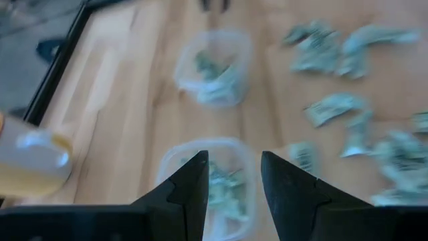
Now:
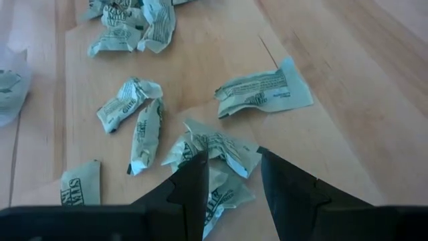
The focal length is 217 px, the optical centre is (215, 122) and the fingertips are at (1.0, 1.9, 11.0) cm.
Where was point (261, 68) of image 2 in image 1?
out of view
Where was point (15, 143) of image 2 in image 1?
[240, 119]
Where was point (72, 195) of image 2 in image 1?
[302, 159]
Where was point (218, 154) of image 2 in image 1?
[422, 156]
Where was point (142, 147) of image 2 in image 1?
[361, 140]
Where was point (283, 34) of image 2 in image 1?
out of view
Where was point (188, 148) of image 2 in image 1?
[393, 148]
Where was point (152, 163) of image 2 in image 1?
[365, 152]
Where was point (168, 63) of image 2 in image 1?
[364, 86]
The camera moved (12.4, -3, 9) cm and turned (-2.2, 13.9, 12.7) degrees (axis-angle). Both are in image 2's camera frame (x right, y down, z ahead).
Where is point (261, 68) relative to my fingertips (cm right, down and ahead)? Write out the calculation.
Same point in image 1: out of view, so can't triangulate
Depth by eye ≈ 15.2 cm
Right of the camera = (x - centre x) × depth / focal length = (261 - 215) × 15.2 / 217 = 3.2 cm
Down from the camera = (y - centre y) × depth / focal length = (68 - 122) × 15.2 / 217 = -3.8 cm
Offset = (right, down, depth) - fingertips = (3.2, -3.8, 15.2) - (1.0, 1.9, 11.0) = (2.2, -5.7, 4.2) cm
Is that point where the fingertips would close? no
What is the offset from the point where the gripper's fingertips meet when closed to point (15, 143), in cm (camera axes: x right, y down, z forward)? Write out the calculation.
Same point in image 1: (240, 119)
Lens distortion: small
Corrected for the turn = (240, 119) rotated by (2.2, -13.9, -12.7) degrees = (185, 111)
Parallax in x = 185 - 15 = 170 px
Pixels from centre = 185 - 215 = -30 px
Depth = (focal length × move right - pixels from centre × move ahead) / parallax = (217 × 12.4 - (-30) × 9) / 170 = (2690.8 - (-270)) / 170 = 2960.8 / 170 = 17.4 cm
Right of the camera ≈ -16.3 cm
Down from the camera ≈ 1.7 cm
Offset = (right, down, depth) - fingertips = (-16.3, 1.7, 17.4) - (1.0, 1.9, 11.0) = (-17.3, -0.2, 6.4) cm
Is that point where the fingertips would close? no
